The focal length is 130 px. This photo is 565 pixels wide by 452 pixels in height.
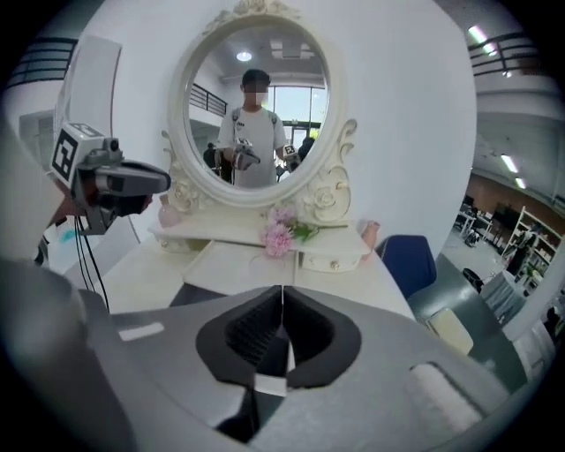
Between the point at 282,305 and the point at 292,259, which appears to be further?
the point at 292,259

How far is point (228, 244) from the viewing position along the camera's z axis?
34.4cm

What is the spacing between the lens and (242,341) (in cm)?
6.2

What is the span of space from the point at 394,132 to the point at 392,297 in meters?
0.468

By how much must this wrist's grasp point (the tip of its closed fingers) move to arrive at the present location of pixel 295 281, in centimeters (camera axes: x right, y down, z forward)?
(3.3, 6.3, 14.3)

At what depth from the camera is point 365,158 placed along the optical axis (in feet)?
1.063

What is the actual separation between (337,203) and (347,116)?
24.6 cm

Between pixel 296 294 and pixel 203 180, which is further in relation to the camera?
pixel 203 180

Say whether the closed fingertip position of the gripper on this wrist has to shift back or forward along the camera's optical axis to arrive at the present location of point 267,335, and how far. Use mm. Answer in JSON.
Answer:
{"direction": "back", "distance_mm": 27}

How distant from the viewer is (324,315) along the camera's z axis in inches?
2.69

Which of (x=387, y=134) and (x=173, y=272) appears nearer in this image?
(x=387, y=134)

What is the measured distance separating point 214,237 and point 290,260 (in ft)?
0.721

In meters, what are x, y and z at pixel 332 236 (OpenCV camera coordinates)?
(0.148, 0.040, 0.380)

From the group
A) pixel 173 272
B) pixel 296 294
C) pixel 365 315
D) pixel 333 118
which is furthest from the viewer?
pixel 173 272

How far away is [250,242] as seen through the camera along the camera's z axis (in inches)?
13.68

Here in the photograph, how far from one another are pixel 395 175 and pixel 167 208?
0.757m

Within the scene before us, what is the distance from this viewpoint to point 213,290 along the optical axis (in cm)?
22.7

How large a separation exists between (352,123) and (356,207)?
0.820ft

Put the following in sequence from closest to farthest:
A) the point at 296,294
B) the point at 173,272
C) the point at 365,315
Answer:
the point at 365,315, the point at 296,294, the point at 173,272

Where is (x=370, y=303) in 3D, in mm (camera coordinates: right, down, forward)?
(221, 203, 270)

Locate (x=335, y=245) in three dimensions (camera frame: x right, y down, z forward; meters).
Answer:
(0.143, 0.062, 0.340)

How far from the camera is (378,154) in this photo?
1.032ft

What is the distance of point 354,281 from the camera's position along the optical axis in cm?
33.7

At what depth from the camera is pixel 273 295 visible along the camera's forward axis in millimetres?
95

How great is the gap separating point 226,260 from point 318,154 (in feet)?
1.172

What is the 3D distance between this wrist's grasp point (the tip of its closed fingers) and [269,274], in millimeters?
178

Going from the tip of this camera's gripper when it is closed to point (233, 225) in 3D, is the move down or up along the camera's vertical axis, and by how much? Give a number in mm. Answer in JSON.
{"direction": "up", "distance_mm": 43}
